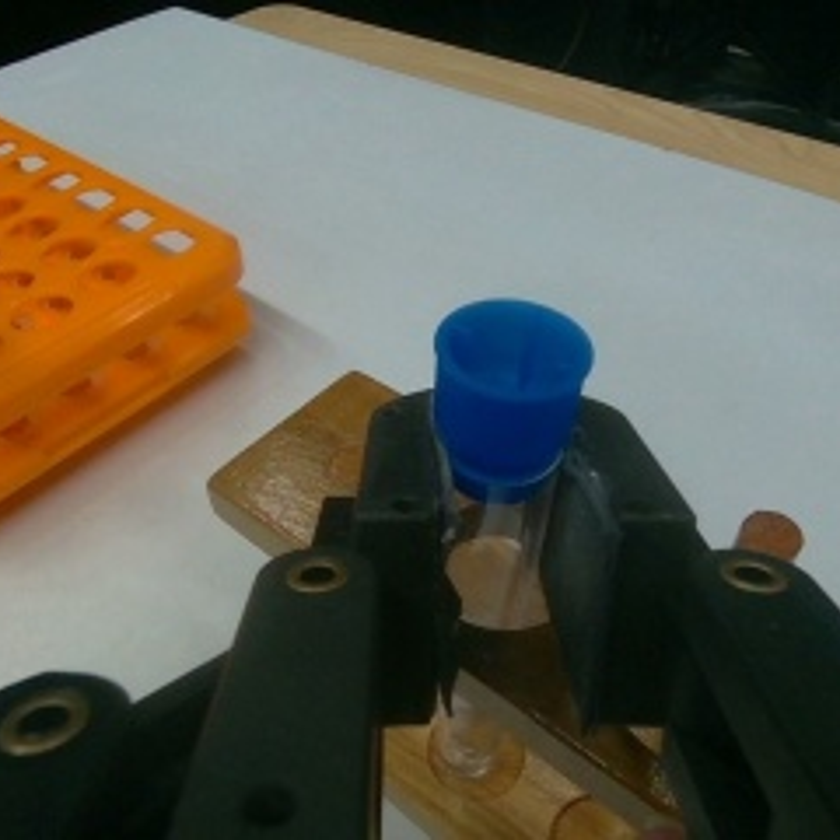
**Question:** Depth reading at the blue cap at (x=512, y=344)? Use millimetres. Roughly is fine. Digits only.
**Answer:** 72

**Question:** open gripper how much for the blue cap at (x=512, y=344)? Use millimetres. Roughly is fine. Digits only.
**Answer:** 13

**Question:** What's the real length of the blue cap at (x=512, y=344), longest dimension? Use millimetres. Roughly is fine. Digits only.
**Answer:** 20

